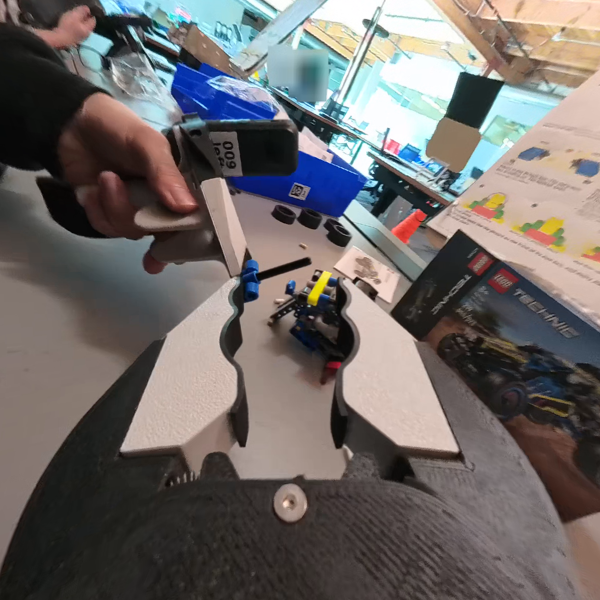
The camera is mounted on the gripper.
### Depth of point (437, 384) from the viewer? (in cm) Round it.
approximately 8 cm

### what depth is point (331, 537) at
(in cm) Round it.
approximately 5 cm

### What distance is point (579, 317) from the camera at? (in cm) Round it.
approximately 24 cm

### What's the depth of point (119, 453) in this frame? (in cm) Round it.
approximately 6 cm

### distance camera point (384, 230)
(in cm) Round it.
approximately 78 cm

